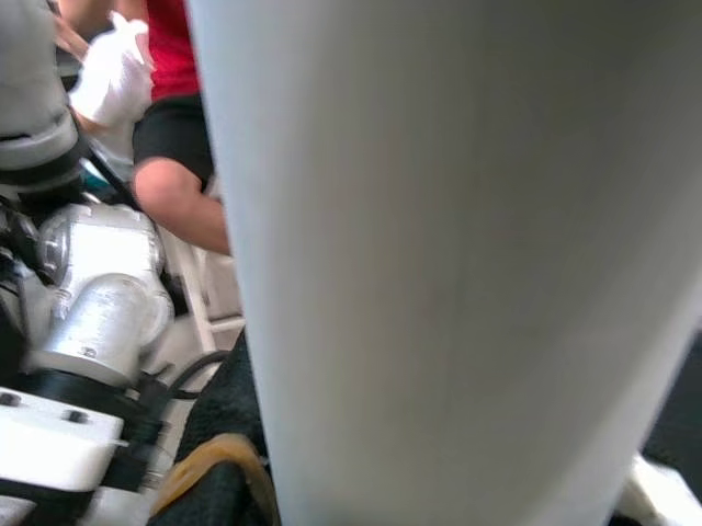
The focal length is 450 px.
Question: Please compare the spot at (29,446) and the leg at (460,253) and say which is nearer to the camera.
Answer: the leg at (460,253)

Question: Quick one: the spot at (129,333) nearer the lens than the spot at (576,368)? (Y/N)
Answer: N

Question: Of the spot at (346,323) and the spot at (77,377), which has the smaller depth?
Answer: the spot at (346,323)

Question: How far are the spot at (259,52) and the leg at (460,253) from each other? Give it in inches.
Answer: ~1.0 in

